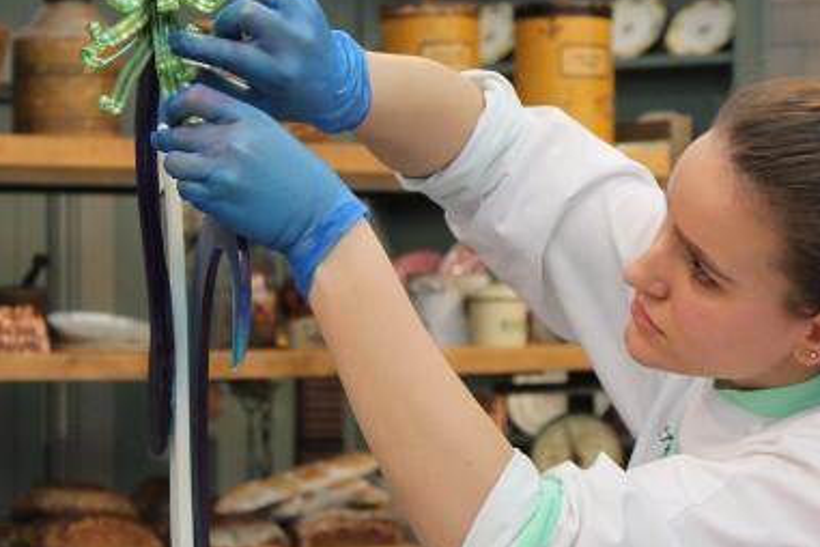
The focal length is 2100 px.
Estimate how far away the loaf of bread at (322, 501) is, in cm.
371.3
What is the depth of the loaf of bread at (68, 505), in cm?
356.6
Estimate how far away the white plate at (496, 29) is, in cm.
534.4
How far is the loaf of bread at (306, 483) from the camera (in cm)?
370.7
